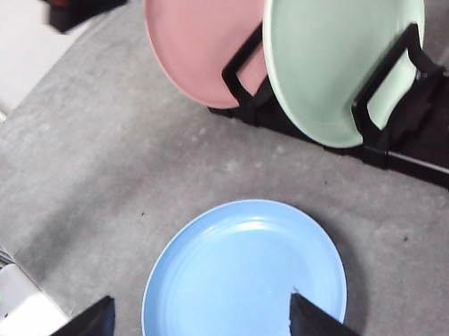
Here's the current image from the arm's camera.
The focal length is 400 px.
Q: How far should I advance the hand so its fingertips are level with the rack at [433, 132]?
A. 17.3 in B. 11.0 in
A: B. 11.0 in
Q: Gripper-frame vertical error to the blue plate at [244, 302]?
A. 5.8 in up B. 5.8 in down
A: B. 5.8 in down
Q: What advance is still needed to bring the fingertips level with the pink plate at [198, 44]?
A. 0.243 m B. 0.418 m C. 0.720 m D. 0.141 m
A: B. 0.418 m
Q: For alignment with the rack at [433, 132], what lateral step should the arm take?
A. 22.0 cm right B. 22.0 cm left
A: A. 22.0 cm right
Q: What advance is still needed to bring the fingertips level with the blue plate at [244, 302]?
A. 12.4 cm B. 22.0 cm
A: B. 22.0 cm
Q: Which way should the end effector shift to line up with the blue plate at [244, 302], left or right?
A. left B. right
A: B. right
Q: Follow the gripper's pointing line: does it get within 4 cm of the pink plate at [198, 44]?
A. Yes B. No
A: B. No
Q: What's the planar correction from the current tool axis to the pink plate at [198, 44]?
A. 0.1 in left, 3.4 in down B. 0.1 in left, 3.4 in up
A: B. 0.1 in left, 3.4 in up
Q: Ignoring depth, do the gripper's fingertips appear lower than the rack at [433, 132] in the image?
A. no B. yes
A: B. yes
